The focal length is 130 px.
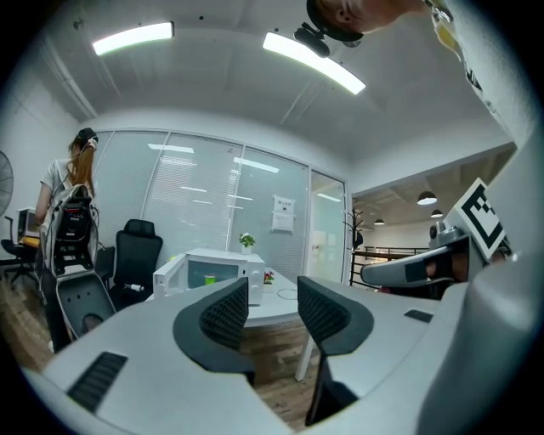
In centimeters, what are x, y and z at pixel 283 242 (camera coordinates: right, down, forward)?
(16.4, 38.6, 177.3)

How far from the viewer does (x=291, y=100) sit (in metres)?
1.945

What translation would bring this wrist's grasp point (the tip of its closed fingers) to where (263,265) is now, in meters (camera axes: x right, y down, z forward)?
(-0.051, 0.227, 0.576)

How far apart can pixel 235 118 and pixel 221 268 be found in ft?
7.246

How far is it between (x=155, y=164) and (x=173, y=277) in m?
1.694

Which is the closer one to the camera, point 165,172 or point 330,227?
point 165,172

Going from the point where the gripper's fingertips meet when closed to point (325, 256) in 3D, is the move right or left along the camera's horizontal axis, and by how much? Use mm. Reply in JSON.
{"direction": "right", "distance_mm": 910}

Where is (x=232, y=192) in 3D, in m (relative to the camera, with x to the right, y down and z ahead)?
(-0.511, -0.297, 1.617)

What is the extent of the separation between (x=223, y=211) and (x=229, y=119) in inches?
59.81

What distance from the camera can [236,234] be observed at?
1566 millimetres

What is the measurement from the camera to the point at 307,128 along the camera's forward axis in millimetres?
2279

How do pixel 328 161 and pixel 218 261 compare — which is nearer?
pixel 218 261

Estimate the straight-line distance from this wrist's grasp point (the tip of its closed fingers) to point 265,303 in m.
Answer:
0.749

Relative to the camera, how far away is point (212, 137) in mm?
1581

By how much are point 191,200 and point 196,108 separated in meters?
1.579

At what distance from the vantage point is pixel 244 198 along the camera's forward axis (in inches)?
65.42

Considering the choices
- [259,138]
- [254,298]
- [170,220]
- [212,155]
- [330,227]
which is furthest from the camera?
[330,227]

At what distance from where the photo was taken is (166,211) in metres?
1.294

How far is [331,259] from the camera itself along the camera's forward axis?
210.6cm

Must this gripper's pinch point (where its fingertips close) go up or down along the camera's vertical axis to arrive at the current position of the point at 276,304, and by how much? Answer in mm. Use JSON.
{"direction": "down", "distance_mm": 483}

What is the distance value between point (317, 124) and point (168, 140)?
2830 mm

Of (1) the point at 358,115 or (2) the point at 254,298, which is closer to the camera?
(2) the point at 254,298

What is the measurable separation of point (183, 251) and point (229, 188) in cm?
97.2

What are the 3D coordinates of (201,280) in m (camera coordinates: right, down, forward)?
(-0.407, 0.384, 0.648)

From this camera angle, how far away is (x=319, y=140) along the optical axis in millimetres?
2354

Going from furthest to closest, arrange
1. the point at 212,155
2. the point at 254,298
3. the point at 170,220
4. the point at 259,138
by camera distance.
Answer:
the point at 259,138 > the point at 212,155 > the point at 170,220 > the point at 254,298

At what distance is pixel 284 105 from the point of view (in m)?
2.074
